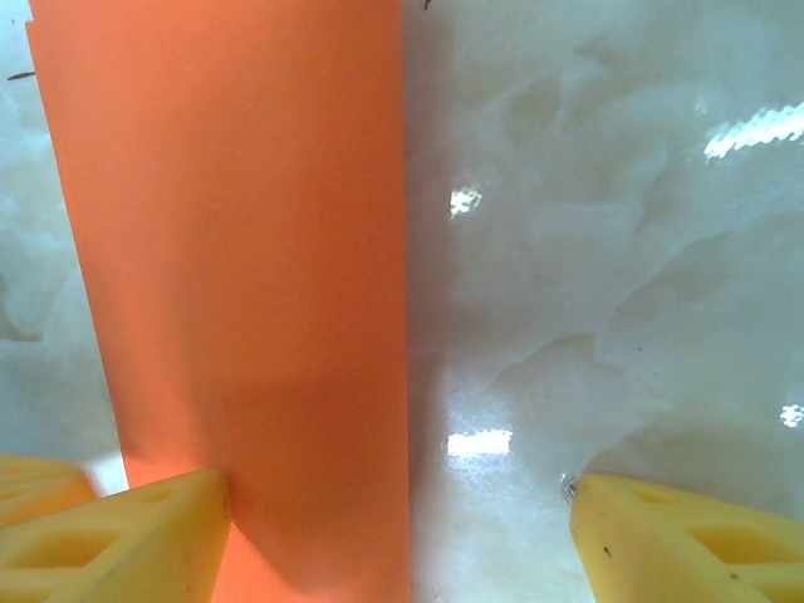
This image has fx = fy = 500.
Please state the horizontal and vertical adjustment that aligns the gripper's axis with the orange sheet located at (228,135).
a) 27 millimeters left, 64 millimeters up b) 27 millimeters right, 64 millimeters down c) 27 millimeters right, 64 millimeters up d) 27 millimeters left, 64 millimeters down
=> a
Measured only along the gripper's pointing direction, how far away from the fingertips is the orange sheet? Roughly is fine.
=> 9 millimeters.
